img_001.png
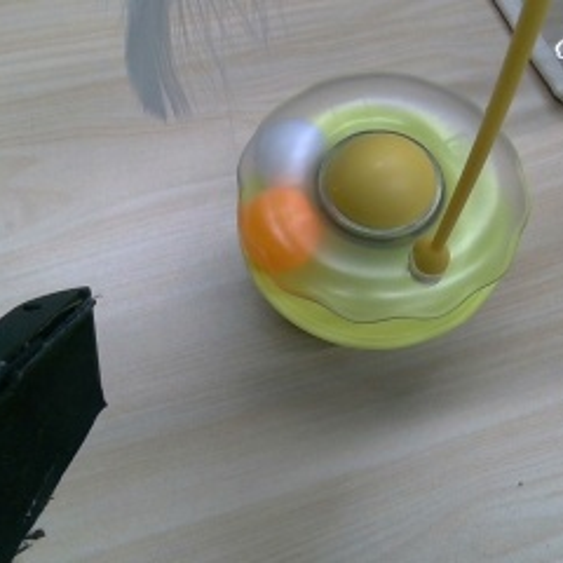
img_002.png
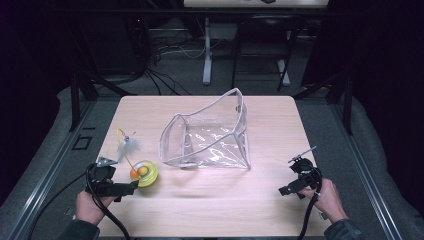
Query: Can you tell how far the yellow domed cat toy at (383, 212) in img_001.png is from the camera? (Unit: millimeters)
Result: 144 mm.
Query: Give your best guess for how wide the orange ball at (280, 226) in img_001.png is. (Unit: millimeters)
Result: 24 mm
